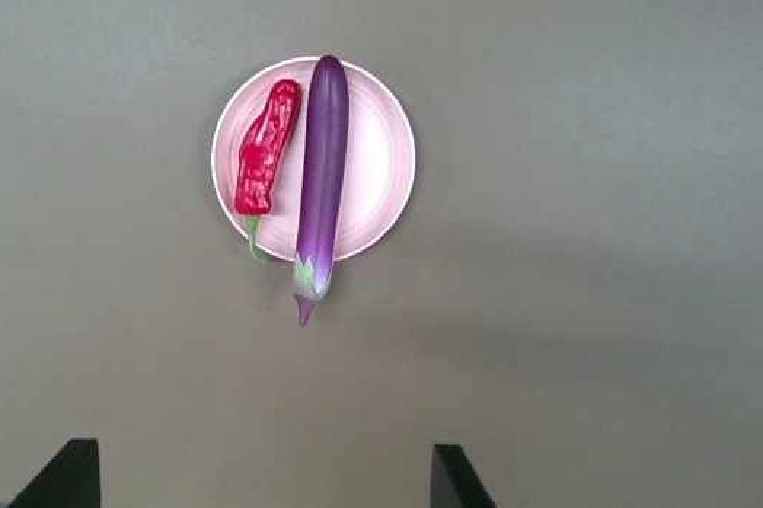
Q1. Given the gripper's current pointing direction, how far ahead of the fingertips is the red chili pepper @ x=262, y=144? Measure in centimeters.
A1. roughly 38.8 cm

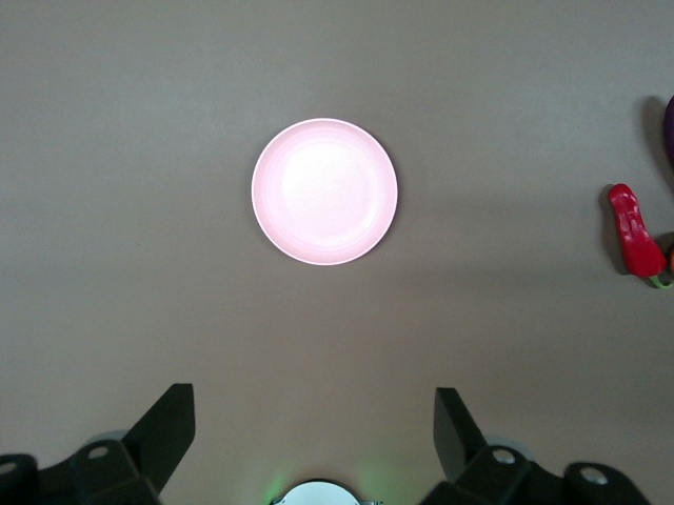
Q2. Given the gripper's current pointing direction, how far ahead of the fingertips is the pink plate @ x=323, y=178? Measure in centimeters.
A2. roughly 41.0 cm

